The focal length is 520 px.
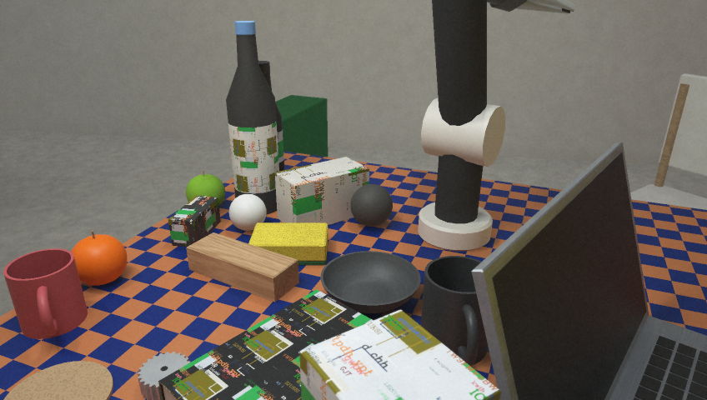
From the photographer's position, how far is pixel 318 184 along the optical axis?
78.7 cm

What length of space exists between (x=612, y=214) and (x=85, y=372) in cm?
54.6

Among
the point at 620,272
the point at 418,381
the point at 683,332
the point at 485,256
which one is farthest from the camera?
the point at 485,256

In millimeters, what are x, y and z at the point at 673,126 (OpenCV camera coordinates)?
(1079, -249, 1747)

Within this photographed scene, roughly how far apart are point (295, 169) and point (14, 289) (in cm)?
41.0

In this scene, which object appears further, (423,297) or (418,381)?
(423,297)

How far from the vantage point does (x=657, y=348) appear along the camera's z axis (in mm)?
540

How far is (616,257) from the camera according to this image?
0.514 m

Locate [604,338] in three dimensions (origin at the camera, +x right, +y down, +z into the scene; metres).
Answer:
(0.229, 0.127, 0.473)

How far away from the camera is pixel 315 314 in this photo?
556mm

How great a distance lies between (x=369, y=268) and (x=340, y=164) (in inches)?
8.94

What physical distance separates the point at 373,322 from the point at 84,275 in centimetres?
48.8

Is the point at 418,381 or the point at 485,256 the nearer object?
the point at 418,381

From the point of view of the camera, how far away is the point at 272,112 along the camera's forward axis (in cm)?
80.7

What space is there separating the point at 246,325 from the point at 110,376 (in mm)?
146

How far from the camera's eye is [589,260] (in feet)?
1.492

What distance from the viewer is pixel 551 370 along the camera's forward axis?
38.2cm

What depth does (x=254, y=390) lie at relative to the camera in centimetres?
45.6

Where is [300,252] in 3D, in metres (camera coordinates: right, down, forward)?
(-0.072, 0.072, 0.704)

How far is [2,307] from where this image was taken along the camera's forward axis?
1.932 metres

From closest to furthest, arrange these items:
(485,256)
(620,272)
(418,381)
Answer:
1. (418,381)
2. (620,272)
3. (485,256)

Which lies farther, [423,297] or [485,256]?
[485,256]

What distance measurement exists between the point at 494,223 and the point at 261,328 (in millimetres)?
450
